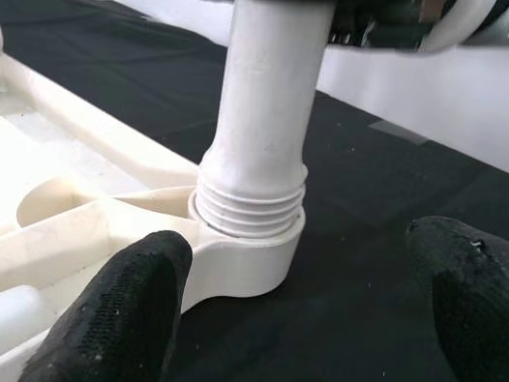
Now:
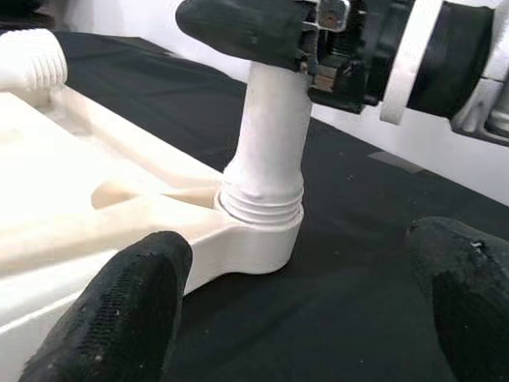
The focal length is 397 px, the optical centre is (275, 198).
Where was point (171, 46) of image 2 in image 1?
[149, 10]
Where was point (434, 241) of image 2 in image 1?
on the gripper
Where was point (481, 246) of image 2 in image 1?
on the gripper
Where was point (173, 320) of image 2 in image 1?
on the gripper
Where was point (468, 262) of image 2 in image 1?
on the gripper
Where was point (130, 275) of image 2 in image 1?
on the gripper
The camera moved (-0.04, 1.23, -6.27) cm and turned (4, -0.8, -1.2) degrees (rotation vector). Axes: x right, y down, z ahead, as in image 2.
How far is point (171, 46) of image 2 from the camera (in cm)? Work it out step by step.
Same point in image 1: (149, 10)
Lens distortion: small
Corrected for the turn = (149, 10) rotated by (-4, 0.8, 1.2) degrees = (162, 41)
Disparity in x = 162 - 171 = -9 px, too small to triangulate
Depth ≈ 77.4 cm
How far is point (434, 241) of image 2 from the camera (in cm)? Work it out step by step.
Same point in image 1: it moves with the camera, so can't triangulate
Depth ≈ 8.7 cm
